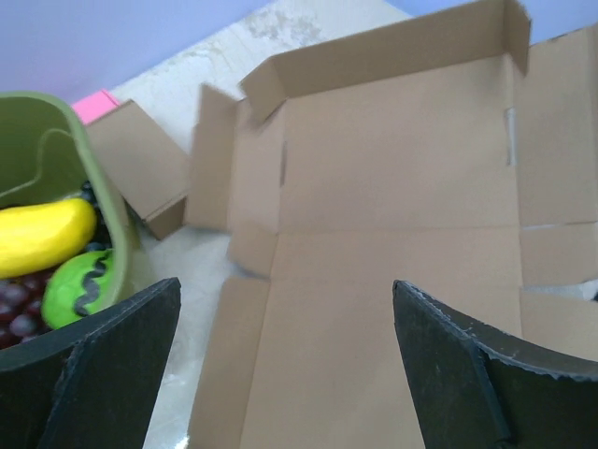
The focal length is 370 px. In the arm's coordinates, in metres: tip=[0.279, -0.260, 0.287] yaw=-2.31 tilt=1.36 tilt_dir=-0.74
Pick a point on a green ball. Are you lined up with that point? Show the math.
Green ball: pixel (76, 290)
Where the gripper would land if lowered straight down: (298, 376)
Gap right in the picture ≈ -0.175 m
Gap up in the picture ≈ 0.047 m
Picture right, in the arm's axes = (cos(yaw), sin(yaw)) = (cos(-2.31), sin(-2.31)) = (-0.674, -0.739)
Picture up, in the arm's axes = (-sin(yaw), cos(yaw)) = (0.739, -0.674)
Move = gap right * picture right + gap up * picture up = -0.175 * (-0.674, -0.739) + 0.047 * (0.739, -0.674) = (0.153, 0.098) m
Goal = tip + move = (0.279, -0.260) + (0.153, 0.098) = (0.432, -0.162) m
Length of the move = sqrt(0.153^2 + 0.098^2) = 0.182 m
Lined up (within 0.02 m)? 0.182 >= 0.02, so no
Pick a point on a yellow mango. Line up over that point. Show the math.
Yellow mango: pixel (42, 236)
Where the gripper would land if lowered straight down: (298, 376)
Gap right in the picture ≈ -0.235 m
Gap up in the picture ≈ 0.106 m
Picture right, in the arm's axes = (cos(yaw), sin(yaw)) = (cos(-2.31), sin(-2.31)) = (-0.674, -0.739)
Picture up, in the arm's axes = (-sin(yaw), cos(yaw)) = (0.739, -0.674)
Move = gap right * picture right + gap up * picture up = -0.235 * (-0.674, -0.739) + 0.106 * (0.739, -0.674) = (0.237, 0.102) m
Goal = tip + move = (0.279, -0.260) + (0.237, 0.102) = (0.516, -0.158) m
Length of the move = sqrt(0.237^2 + 0.102^2) = 0.258 m
Lined up before the move (within 0.02 m)? 0.258 >= 0.02, so no
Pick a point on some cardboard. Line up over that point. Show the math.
Cardboard: pixel (385, 154)
Where the gripper would land if lowered straight down: (298, 376)
Gap right in the picture ≈ 0.099 m
Gap up in the picture ≈ 0.221 m
Picture right, in the arm's axes = (cos(yaw), sin(yaw)) = (cos(-2.31), sin(-2.31)) = (-0.674, -0.739)
Picture up, in the arm's axes = (-sin(yaw), cos(yaw)) = (0.739, -0.674)
Move = gap right * picture right + gap up * picture up = 0.099 * (-0.674, -0.739) + 0.221 * (0.739, -0.674) = (0.097, -0.222) m
Goal = tip + move = (0.279, -0.260) + (0.097, -0.222) = (0.376, -0.482) m
Length of the move = sqrt(0.097^2 + (-0.222)^2) = 0.242 m
Lined up before the move (within 0.02 m)? 0.242 >= 0.02, so no
